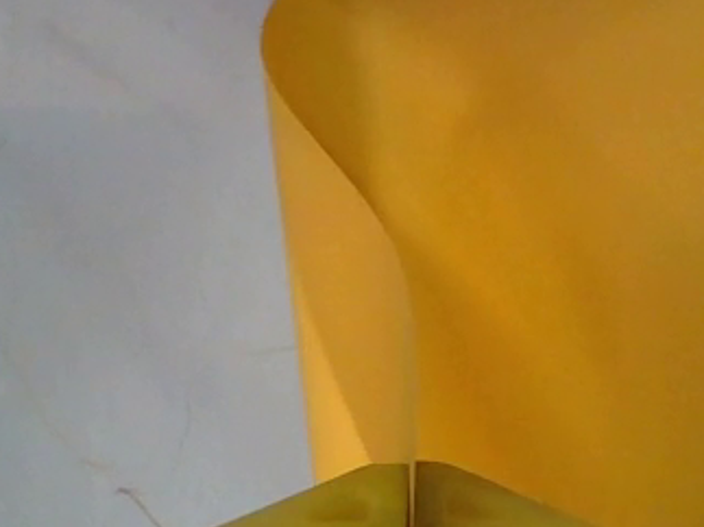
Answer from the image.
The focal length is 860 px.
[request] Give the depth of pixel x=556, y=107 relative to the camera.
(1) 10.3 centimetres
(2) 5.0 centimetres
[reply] 1
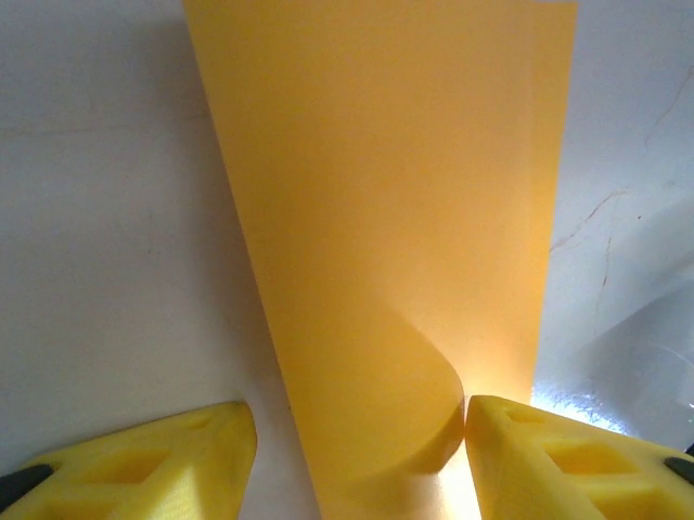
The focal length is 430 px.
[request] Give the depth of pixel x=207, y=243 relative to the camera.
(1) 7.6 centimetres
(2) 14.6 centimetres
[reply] 1
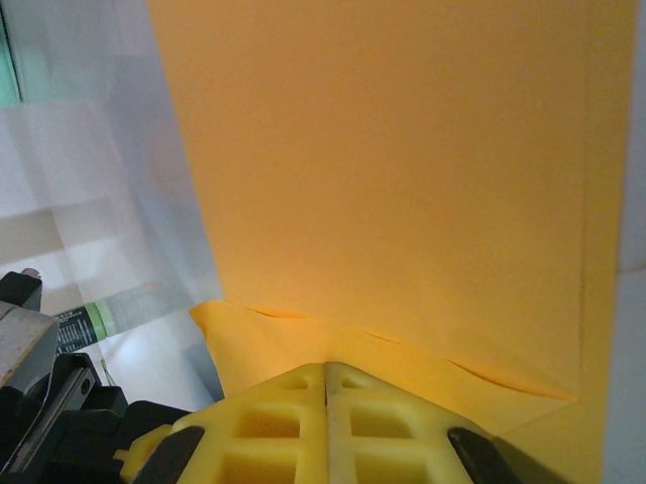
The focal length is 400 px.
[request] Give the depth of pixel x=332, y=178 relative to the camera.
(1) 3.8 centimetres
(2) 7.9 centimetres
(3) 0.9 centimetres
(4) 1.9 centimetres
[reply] 2
